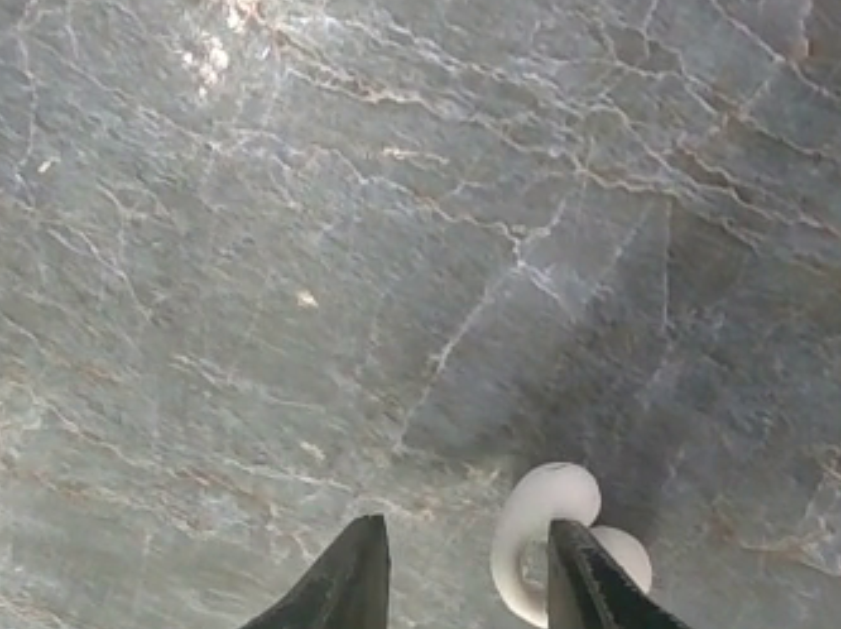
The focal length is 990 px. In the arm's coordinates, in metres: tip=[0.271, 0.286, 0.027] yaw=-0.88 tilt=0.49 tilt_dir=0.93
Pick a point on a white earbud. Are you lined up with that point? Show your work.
White earbud: pixel (561, 491)
Where the gripper would land: (480, 494)
Offset right in the image ≈ 0.015 m
Offset up in the image ≈ 0.004 m
Image right, in the arm's axes = (cos(yaw), sin(yaw)) = (cos(-0.88), sin(-0.88)) = (0.637, -0.771)
Image up, in the arm's axes = (-sin(yaw), cos(yaw)) = (0.771, 0.637)
Move = offset right * image right + offset up * image up = 0.015 * (0.637, -0.771) + 0.004 * (0.771, 0.637) = (0.013, -0.009) m
Goal = tip + move = (0.271, 0.286) + (0.013, -0.009) = (0.284, 0.277) m
Length of the move = sqrt(0.013^2 + (-0.009)^2) = 0.016 m
Lined up (within 0.02 m)? 0.016 < 0.02, so yes
